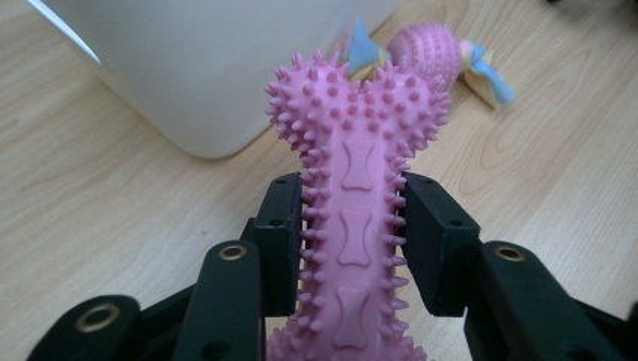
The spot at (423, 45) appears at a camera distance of 9in.
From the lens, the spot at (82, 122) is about 10in away.
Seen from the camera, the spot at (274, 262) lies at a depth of 3in.
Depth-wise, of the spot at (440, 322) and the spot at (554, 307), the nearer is the spot at (554, 307).
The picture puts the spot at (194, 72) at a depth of 6in.
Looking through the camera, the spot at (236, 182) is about 9in away.
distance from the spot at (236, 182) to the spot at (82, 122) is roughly 5in
